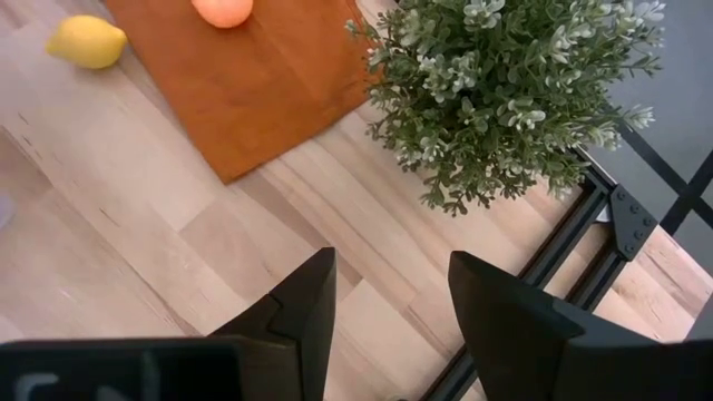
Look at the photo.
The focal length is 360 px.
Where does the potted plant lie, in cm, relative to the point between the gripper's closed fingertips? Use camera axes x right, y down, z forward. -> (7.6, -10.0, 11.1)
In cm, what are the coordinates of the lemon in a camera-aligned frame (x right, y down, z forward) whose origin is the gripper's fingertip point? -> (-24.2, -15.8, 20.3)
